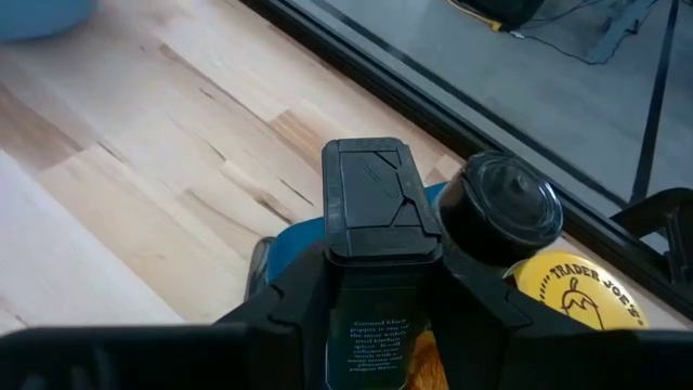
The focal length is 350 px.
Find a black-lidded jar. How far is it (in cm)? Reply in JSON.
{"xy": [499, 205], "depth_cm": 13.1}
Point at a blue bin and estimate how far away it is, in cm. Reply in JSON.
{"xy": [33, 17], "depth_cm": 22.0}
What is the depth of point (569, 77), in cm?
220.2
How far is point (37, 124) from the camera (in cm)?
21.8
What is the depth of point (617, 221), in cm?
32.8
